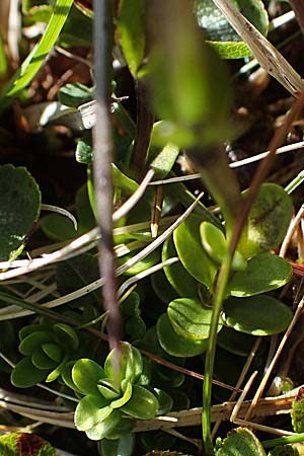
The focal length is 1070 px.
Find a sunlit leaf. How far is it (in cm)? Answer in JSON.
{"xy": [256, 315], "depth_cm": 17.1}
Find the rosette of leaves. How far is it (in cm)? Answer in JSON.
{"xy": [240, 283], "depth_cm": 16.7}
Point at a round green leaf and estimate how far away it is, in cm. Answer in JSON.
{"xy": [267, 220], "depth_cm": 16.5}
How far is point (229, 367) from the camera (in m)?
0.180
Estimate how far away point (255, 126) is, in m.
0.200
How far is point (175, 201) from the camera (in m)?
0.183
